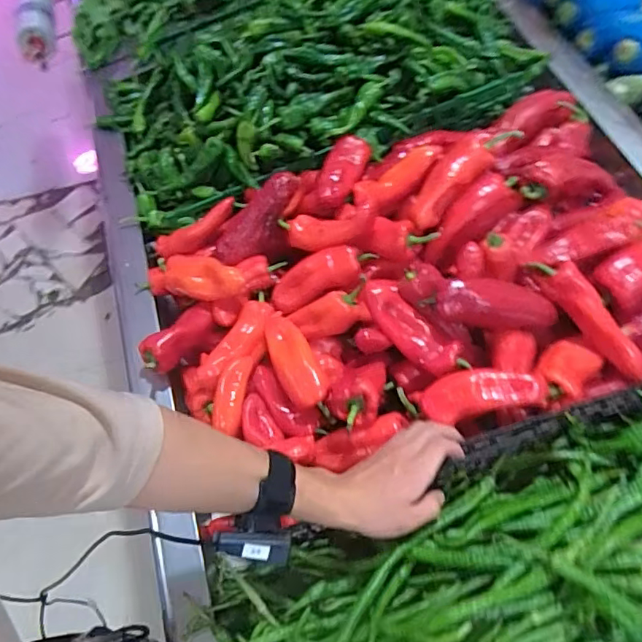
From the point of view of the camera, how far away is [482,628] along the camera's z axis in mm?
475

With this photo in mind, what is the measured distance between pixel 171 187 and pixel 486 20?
0.560 m

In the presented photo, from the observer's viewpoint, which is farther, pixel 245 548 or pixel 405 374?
pixel 405 374

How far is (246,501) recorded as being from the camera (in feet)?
1.586

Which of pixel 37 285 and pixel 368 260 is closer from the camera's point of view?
pixel 368 260

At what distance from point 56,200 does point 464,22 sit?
5.020 feet

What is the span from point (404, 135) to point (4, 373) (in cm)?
63.8

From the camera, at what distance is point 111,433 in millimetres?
398

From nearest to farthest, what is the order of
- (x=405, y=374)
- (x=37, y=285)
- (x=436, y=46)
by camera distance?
(x=405, y=374) → (x=436, y=46) → (x=37, y=285)

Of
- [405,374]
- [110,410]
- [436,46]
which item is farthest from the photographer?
[436,46]

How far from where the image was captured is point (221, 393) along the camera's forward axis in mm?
688

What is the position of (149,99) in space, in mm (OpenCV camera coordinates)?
(-306, -397, 961)

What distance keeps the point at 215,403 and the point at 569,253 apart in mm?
480

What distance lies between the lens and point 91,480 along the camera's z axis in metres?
0.392

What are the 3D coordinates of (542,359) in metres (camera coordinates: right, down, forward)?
(0.261, 0.045, 0.634)

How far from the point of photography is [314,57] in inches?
32.05

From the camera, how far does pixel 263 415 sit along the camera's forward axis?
2.196 feet

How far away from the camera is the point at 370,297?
0.671m

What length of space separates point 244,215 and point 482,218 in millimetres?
325

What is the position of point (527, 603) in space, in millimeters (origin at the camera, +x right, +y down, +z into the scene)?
(186, 254, 482)

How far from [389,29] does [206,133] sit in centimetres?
31.5

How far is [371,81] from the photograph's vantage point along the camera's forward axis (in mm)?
781

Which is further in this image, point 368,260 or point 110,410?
point 368,260
